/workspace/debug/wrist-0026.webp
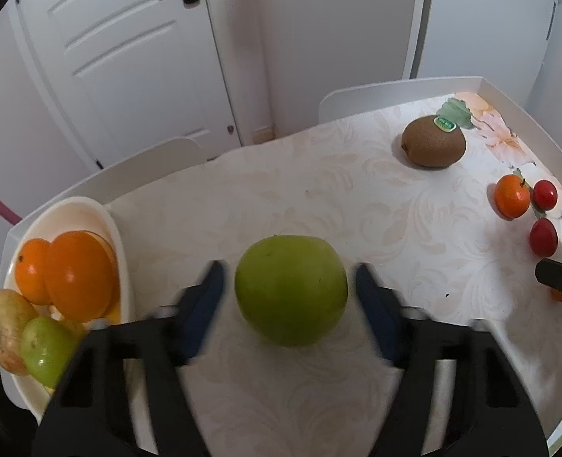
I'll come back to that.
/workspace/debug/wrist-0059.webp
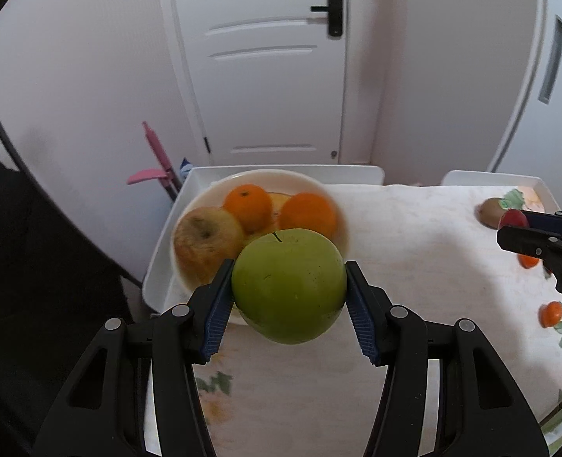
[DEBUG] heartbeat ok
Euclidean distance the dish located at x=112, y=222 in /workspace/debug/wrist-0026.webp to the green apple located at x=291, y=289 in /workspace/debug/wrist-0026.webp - 5.1 inches
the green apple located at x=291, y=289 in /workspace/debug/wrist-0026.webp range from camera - 3.6 inches
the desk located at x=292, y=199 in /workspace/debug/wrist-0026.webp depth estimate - 6.6 inches
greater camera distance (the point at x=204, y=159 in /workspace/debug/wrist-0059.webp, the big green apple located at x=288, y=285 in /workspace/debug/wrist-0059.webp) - the point at x=204, y=159 in /workspace/debug/wrist-0059.webp
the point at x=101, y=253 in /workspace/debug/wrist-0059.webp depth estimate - 15.7 inches
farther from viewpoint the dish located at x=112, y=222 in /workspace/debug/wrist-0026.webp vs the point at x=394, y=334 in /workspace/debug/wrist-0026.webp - the dish located at x=112, y=222 in /workspace/debug/wrist-0026.webp
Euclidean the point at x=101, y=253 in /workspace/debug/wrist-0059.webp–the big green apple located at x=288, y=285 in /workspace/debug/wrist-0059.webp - 19.3 inches
